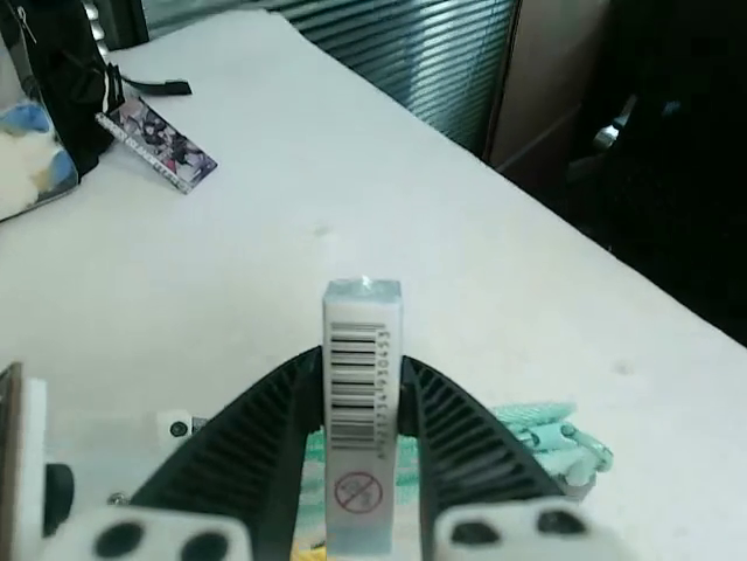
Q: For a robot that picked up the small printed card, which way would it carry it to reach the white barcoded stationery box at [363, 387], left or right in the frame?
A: right
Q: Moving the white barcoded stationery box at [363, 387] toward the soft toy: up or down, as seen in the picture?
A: up
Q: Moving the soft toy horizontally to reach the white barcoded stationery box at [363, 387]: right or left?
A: right
